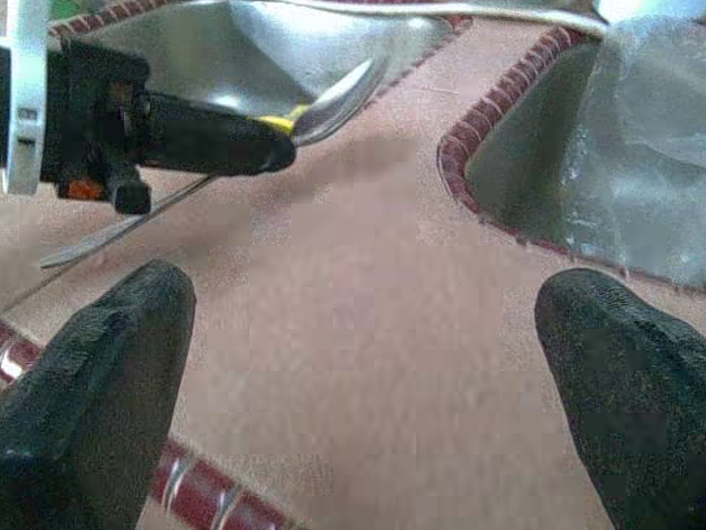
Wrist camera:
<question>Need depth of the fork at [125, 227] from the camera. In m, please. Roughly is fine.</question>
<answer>0.26</answer>
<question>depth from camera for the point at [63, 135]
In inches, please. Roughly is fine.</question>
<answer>7</answer>
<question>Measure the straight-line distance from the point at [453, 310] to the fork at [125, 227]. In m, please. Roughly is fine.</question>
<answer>0.17</answer>
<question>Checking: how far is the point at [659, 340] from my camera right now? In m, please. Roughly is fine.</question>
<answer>0.07</answer>
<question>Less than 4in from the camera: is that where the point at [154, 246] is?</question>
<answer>no</answer>
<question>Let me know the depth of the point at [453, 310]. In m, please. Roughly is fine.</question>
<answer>0.20</answer>
